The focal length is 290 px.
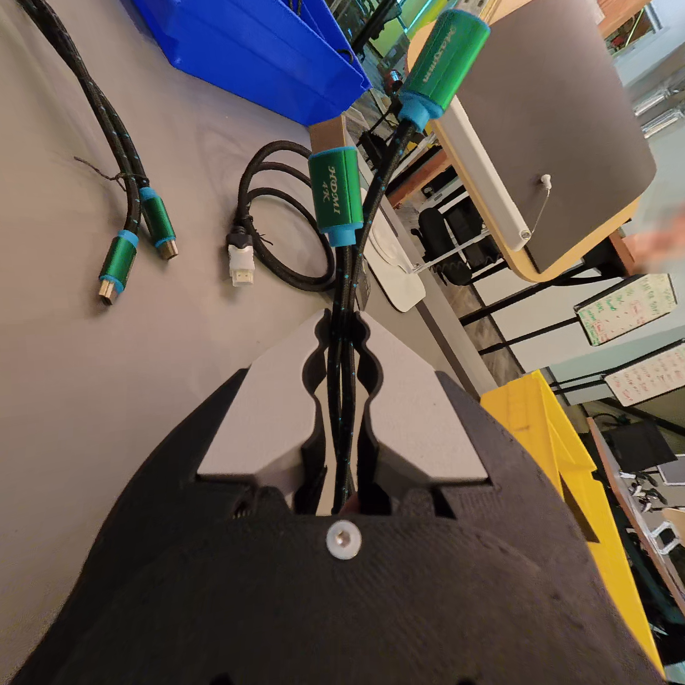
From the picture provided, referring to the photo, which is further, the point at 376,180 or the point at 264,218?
the point at 264,218

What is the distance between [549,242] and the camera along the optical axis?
0.378 meters

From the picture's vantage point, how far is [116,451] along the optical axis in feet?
0.449

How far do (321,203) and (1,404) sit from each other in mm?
153

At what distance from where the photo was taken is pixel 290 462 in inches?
2.64

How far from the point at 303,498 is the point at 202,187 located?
25.7 centimetres

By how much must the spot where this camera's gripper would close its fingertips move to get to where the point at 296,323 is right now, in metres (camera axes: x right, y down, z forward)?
(-0.042, -0.002, 0.109)

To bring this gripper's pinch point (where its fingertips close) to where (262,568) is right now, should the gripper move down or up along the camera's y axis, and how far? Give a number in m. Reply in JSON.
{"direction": "down", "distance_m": 0.051}

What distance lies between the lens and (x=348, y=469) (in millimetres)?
136

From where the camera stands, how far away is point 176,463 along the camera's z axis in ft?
0.216

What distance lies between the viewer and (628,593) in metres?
0.342

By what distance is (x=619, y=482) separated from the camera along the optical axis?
5.885 feet

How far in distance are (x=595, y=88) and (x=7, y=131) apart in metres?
0.643

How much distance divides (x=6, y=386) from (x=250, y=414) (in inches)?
4.83

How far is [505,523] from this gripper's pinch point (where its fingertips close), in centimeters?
11.3

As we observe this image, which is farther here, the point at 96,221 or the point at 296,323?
the point at 296,323

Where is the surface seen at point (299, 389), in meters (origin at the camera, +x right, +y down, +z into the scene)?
(-0.013, 0.014, 0.086)

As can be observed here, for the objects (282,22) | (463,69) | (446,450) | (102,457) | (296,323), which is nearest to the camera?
(446,450)

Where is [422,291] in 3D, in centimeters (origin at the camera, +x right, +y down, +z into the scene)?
(14.7, -9.4, 52.9)

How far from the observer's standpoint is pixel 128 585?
44 mm

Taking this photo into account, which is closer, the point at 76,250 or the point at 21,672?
the point at 21,672

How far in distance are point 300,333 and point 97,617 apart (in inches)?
3.37

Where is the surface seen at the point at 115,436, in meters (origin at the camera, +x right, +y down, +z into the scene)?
(-0.110, 0.045, 0.139)

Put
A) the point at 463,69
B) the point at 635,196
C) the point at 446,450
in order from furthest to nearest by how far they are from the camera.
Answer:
the point at 635,196 → the point at 463,69 → the point at 446,450

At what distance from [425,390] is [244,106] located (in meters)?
0.425

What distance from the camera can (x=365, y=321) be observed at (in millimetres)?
121

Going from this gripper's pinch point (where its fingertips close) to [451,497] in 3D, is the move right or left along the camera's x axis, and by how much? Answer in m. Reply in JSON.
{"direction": "right", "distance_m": 0.022}
